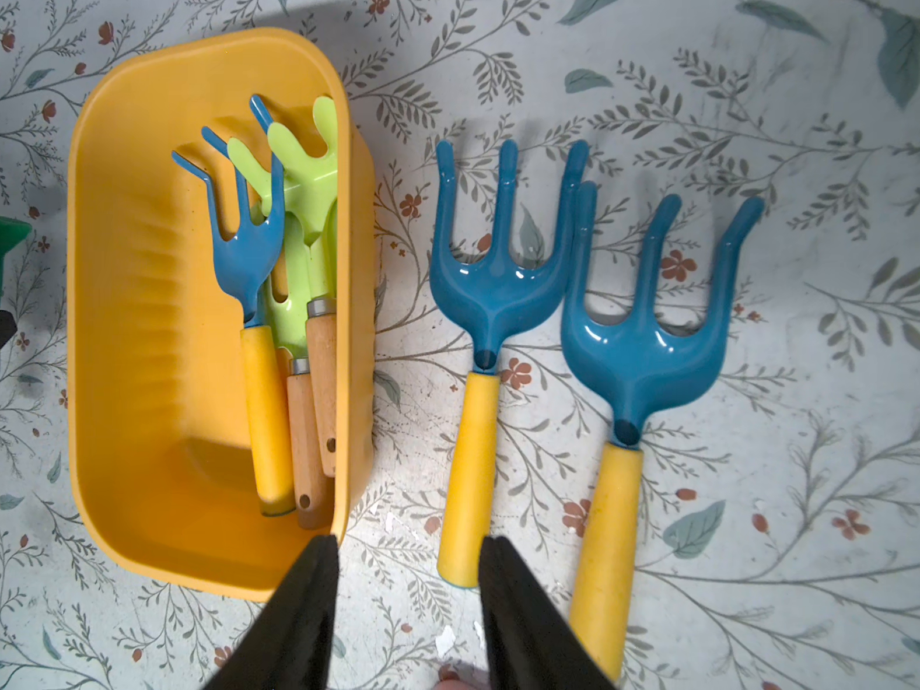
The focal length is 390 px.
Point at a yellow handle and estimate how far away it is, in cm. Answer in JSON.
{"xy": [466, 525], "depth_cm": 20.3}
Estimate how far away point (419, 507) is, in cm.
23.2
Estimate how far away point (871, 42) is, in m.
0.17
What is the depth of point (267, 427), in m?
0.23
